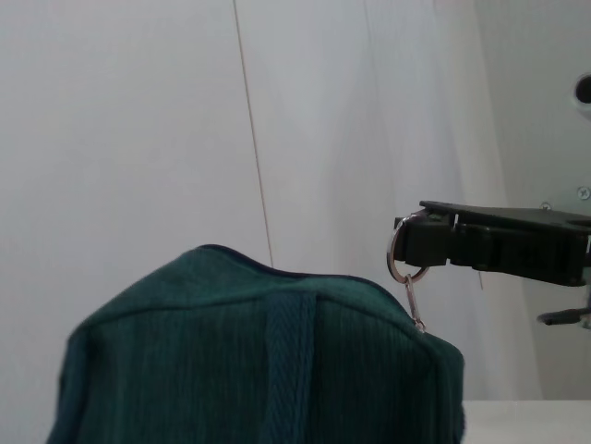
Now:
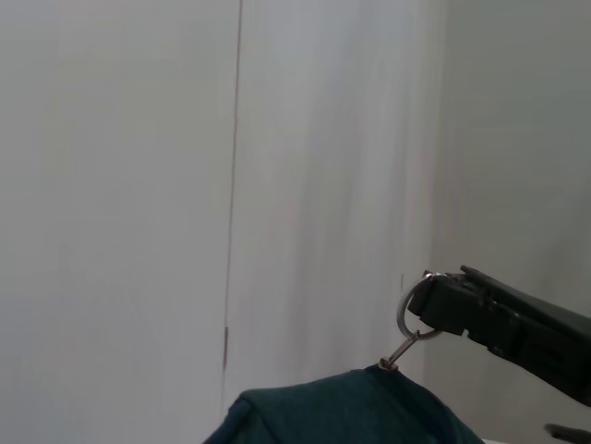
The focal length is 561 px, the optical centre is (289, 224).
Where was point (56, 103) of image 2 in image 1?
[94, 151]
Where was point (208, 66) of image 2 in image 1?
[217, 104]
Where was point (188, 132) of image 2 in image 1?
[210, 159]
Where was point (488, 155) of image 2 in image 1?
[546, 135]
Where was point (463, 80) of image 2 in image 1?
[504, 71]
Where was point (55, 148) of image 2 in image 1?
[99, 184]
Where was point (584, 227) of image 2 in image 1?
out of view
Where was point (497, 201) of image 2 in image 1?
[567, 177]
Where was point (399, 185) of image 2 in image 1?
[450, 180]
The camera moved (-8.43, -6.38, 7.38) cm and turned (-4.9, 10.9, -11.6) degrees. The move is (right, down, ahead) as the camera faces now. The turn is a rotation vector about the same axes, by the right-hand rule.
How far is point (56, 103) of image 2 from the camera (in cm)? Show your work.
Same point in image 1: (94, 151)
Lens distortion: small
Corrected for the turn = (94, 151) rotated by (4.9, -10.9, 11.6) degrees = (-13, 39)
Disparity in x = -13 − 56 = -69 px
Pixels from centre = -13 − 289 = -302 px
Depth = (focal length × move right − pixels from centre × move ahead) / disparity = (561 × (-8.43) − (-302) × 7.38) / (-69) = (-4729.23 − (-2228.76)) / (-69) = -2500.47 / (-69) = 36.2 cm
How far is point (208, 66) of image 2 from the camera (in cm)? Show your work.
Same point in image 1: (217, 104)
Lens distortion: small
Corrected for the turn = (217, 104) rotated by (4.9, -10.9, 11.6) degrees = (135, 23)
Disparity in x = 135 − 208 = -73 px
Pixels from centre = 135 − 289 = -154 px
Depth = (focal length × move right − pixels from centre × move ahead) / disparity = (561 × (-8.43) − (-154) × 7.38) / (-73) = (-4729.23 − (-1136.52)) / (-73) = -3592.71 / (-73) = 49.2 cm
